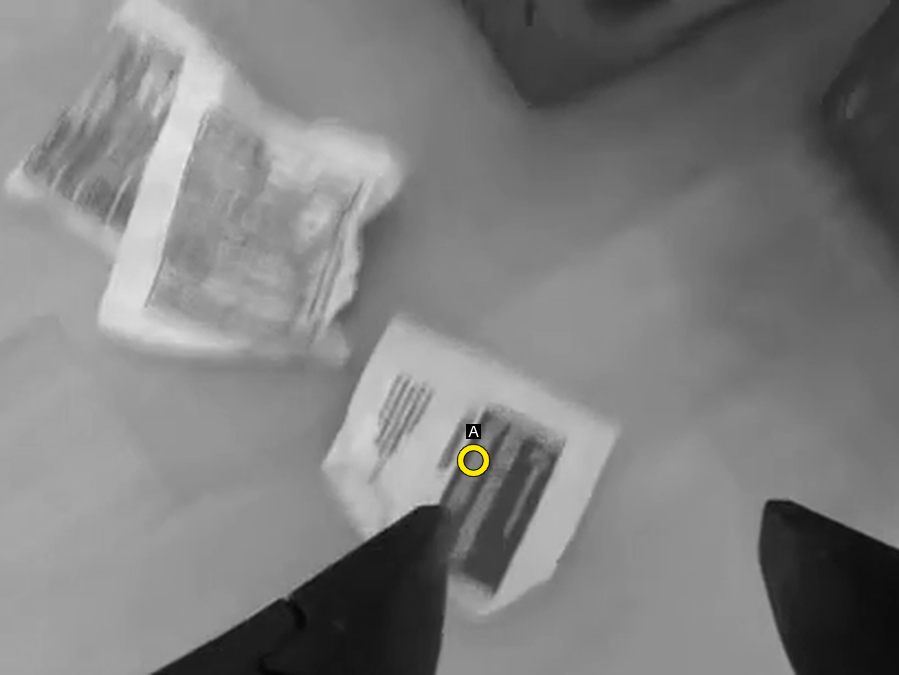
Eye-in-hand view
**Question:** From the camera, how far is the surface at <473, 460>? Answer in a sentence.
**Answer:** The surface at <473, 460> sits 152mm from the camera.

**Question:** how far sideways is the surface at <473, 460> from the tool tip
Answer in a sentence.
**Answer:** Measured sideways from the fingers, the position of the surface at <473, 460> is 23mm to the left.

